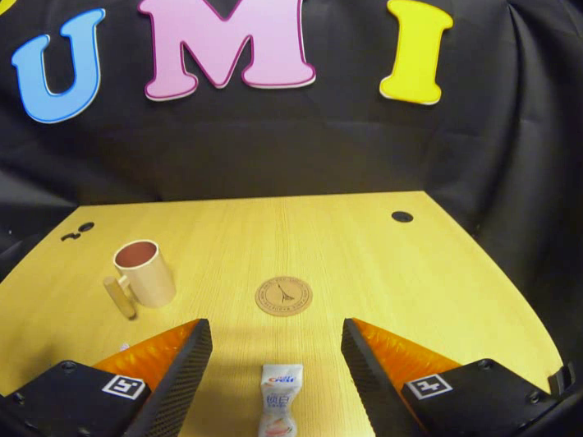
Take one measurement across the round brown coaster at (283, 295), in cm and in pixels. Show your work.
Actual size ≈ 8.6 cm
Opposite edges: (254, 296), (312, 296)
Size in pixels = 312 − 254 = 58 px
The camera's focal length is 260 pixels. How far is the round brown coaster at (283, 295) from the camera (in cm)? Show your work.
Distance from the camera = focal length × actual size / size in pixels = 260 × 8.6 / 58 = 38.6 cm
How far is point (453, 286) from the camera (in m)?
0.341
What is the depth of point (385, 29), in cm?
38.7
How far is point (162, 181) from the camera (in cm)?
63.1
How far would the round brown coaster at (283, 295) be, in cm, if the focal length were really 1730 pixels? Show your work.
Distance from the camera = focal length × actual size / size in pixels = 1730 × 8.6 / 58 = 256.5 cm
